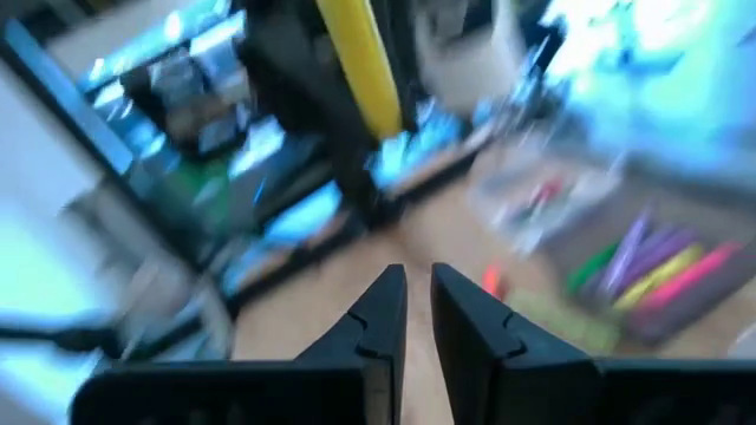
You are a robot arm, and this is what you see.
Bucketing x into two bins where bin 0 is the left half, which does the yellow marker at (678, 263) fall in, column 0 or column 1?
column 1

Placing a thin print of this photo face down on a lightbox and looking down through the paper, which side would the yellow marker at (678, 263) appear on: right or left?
left

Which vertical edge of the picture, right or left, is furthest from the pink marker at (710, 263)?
left

